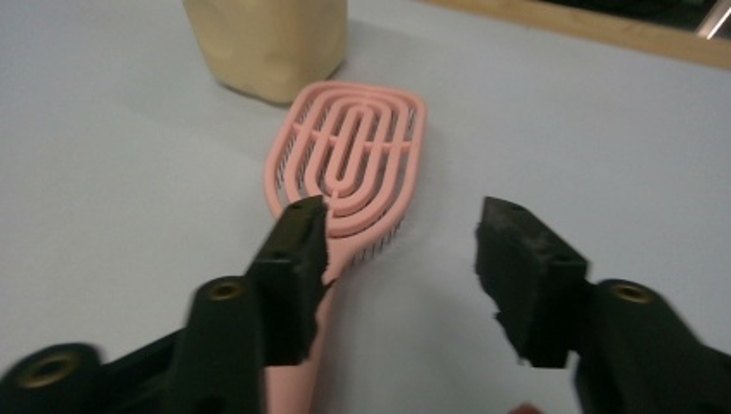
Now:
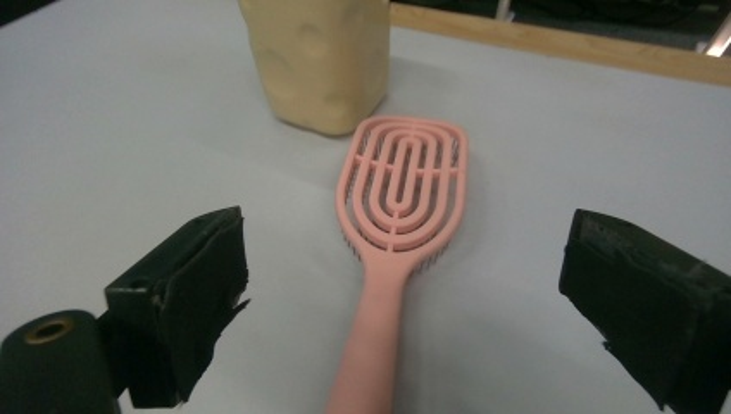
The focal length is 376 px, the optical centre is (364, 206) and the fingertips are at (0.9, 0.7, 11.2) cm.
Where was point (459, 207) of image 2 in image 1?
[408, 187]
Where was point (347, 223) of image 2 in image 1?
[275, 202]
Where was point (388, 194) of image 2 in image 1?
[328, 170]
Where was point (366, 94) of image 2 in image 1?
[316, 56]
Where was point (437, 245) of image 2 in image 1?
[379, 230]
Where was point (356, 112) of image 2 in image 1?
[304, 78]
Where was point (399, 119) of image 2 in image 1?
[350, 86]
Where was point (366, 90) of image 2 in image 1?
[316, 52]
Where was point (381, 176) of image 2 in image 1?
[322, 149]
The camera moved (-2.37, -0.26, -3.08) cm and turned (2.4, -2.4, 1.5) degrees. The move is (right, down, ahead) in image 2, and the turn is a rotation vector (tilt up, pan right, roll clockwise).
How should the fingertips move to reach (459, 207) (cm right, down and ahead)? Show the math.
Match in image 1: (408, 187)
Lens distortion: small
With the camera's turn undone = (408, 187) rotated by (-2.4, 2.4, -1.5) degrees = (424, 201)
Disparity in x = 424 - 459 = -35 px
Pixels from centre = 424 - 364 = 60 px
Depth = (focal length × move right - pixels from centre × move ahead) / disparity = (376 × (-2.37) - 60 × (-3.08)) / (-35) = (-891.12 - (-184.8)) / (-35) = -706.32 / (-35) = 20.2 cm
Right of the camera = (x - centre x) × depth / focal length = (459 - 364) × 20.2 / 376 = 5.1 cm
Down from the camera = (y - centre y) × depth / focal length = (207 - 206) × 20.2 / 376 = 0.1 cm
From the fingertips = (right, down, depth) - fingertips = (5.1, 0.1, 20.2) - (0.9, 0.7, 11.2) = (4.2, -0.6, 9.0) cm
Between the fingers? no
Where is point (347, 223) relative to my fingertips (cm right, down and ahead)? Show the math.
Match in image 1: (275, 202)
Lens distortion: small
With the camera's turn undone = (275, 202) rotated by (-2.4, 2.4, -1.5) degrees = (292, 220)
Disparity in x = 292 - 347 = -55 px
Pixels from centre = 292 - 364 = -72 px
Depth = (focal length × move right - pixels from centre × move ahead) / disparity = (376 × (-2.37) - (-72) × (-3.08)) / (-55) = (-891.12 - 221.76) / (-55) = -1112.88 / (-55) = 20.2 cm
Right of the camera = (x - centre x) × depth / focal length = (347 - 364) × 20.2 / 376 = -0.9 cm
Down from the camera = (y - centre y) × depth / focal length = (223 - 206) × 20.2 / 376 = 0.9 cm
From the fingertips = (right, down, depth) - fingertips = (-0.9, 0.9, 20.2) - (0.9, 0.7, 11.2) = (-1.8, 0.2, 9.0) cm
Between the fingers? no
